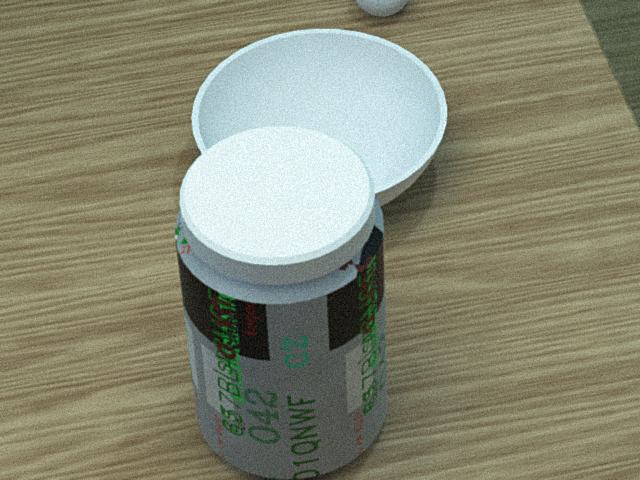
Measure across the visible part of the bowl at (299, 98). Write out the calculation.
Physical size ≈ 11.5 cm
Endpoints: (212, 72), (440, 140)
Size in the image = √((440 − 212)² + (140 − 72)²) = 238 px
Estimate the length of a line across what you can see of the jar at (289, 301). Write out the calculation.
Physical size ≈ 7.9 cm
Endpoints: (183, 305), (384, 299)
Size in the image = √((384 − 183)² + (305 − 299)²) = 201 px
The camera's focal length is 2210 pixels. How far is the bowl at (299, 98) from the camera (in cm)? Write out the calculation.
Depth = focal length × physical size / size in the image = 2210 × 11.5 / 238 = 106.8 cm
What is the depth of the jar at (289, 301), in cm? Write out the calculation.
Depth = focal length × physical size / size in the image = 2210 × 7.9 / 201 = 86.9 cm
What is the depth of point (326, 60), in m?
1.052
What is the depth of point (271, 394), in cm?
86.5
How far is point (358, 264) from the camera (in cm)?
83.6
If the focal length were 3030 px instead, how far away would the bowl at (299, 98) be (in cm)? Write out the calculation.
Depth = focal length × physical size / size in the image = 3030 × 11.5 / 238 = 146.4 cm
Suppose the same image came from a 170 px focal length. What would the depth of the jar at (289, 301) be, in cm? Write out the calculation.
Depth = focal length × physical size / size in the image = 170 × 7.9 / 201 = 6.7 cm
